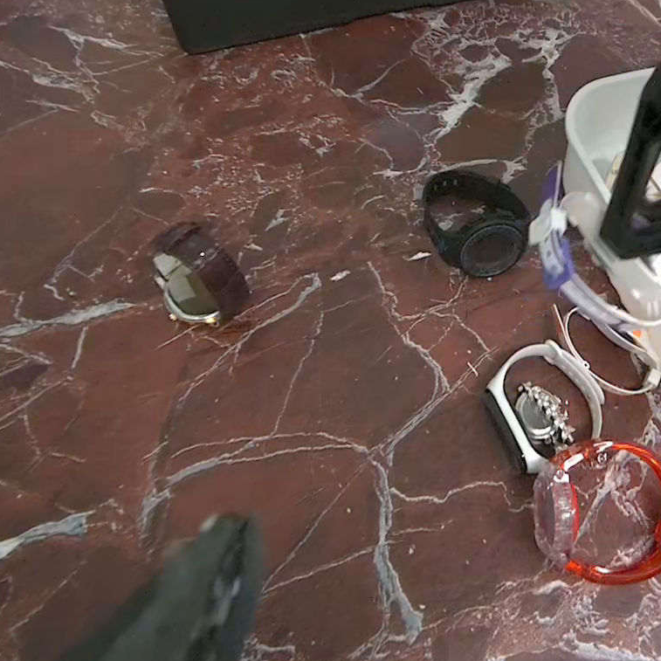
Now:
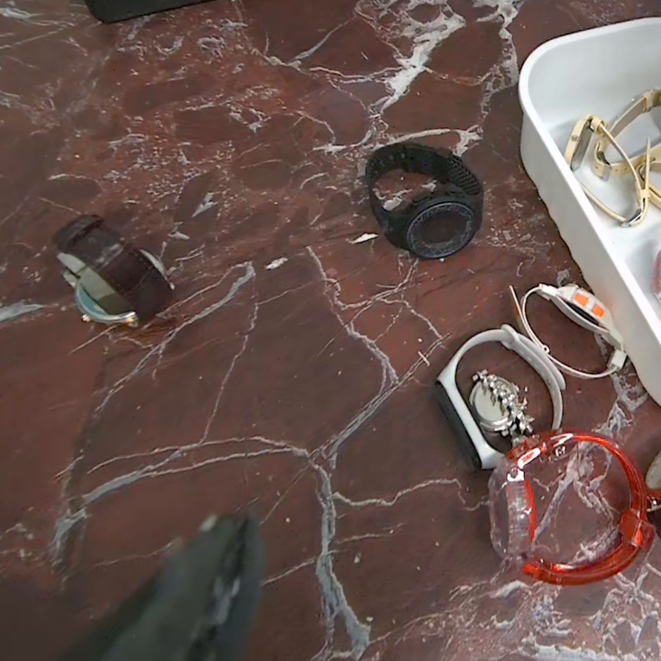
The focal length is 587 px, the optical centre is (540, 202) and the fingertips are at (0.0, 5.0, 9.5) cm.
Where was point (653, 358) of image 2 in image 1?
out of view
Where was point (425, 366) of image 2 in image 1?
[474, 376]
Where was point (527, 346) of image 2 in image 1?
[569, 361]
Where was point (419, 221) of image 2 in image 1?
[472, 242]
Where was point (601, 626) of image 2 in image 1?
[637, 628]
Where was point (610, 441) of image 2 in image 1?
[647, 452]
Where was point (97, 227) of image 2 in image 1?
[195, 233]
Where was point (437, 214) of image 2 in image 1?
[488, 236]
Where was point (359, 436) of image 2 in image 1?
[413, 437]
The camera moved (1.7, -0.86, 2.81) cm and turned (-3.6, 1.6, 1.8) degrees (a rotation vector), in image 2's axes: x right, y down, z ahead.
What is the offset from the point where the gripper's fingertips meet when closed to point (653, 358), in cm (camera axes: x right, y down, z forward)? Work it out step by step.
Same point in image 1: out of view, so can't triangulate
Depth ≈ 29.9 cm
Right of the camera ≈ 5.7 cm
Down from the camera ≈ 7.4 cm
Offset = (right, down, depth) − fingertips = (5.7, 7.4, 29.9) − (0.0, 5.0, 9.5) = (5.7, 2.4, 20.4) cm
Would the fingertips close on that exact spot? no
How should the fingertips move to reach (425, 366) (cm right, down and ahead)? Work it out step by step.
Same point in image 1: (474, 376)
Lens distortion: small
Corrected for the turn = (474, 376) rotated by (3.6, -1.6, -1.8) degrees = (463, 339)
Disparity in x = 463 − 425 = 38 px
Pixels from centre = 463 − 540 = -77 px
Depth = (focal length × move right − pixels from centre × move ahead) ÷ disparity = (587 × 1.7 − (-77) × 2.81) ÷ 38 = (997.9 − (-216.37)) ÷ 38 = 1214.27 ÷ 38 = 32.0 cm
Right of the camera ≈ -6.3 cm
Down from the camera ≈ 8.4 cm
Offset = (right, down, depth) − fingertips = (-6.3, 8.4, 32.0) − (0.0, 5.0, 9.5) = (-6.3, 3.4, 22.5) cm
Would the fingertips close on that exact spot? no
